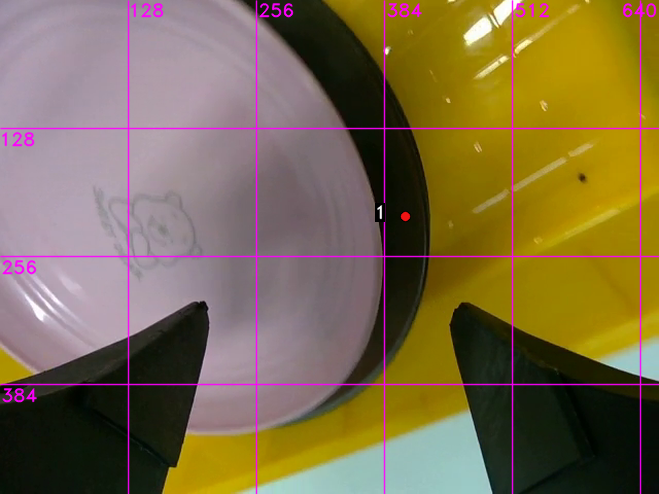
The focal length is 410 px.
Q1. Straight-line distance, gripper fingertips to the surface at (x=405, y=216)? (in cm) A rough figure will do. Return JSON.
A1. {"answer_cm": 4}

